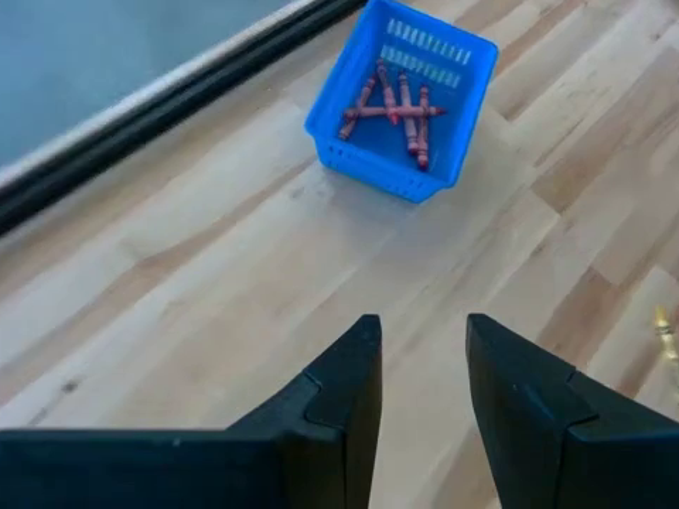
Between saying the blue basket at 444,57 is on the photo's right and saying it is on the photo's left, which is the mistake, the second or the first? The second
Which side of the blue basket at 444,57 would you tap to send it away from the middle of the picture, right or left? Left
